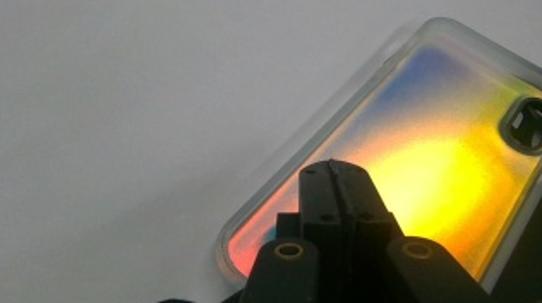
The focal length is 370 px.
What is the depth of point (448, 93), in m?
0.168
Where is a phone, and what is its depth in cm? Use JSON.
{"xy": [457, 124], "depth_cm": 16.1}
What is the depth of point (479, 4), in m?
0.196
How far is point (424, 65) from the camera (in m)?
0.169
